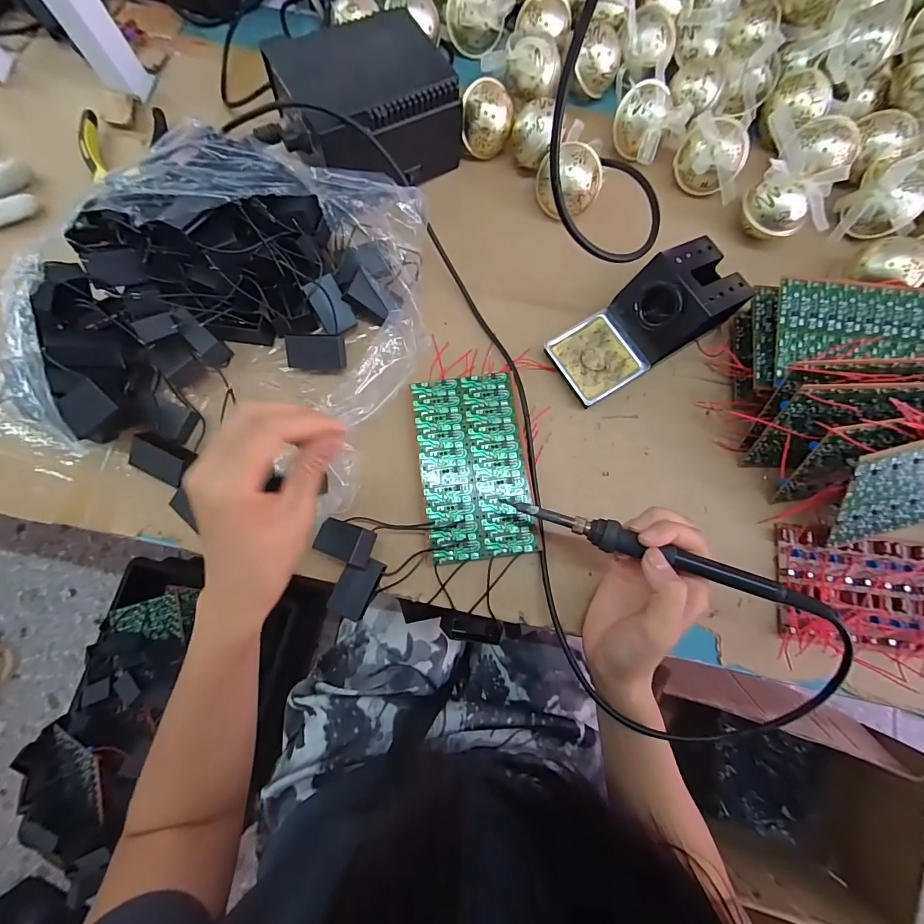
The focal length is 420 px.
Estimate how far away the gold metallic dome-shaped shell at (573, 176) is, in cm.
41.0
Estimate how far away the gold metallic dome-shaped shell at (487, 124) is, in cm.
42.3
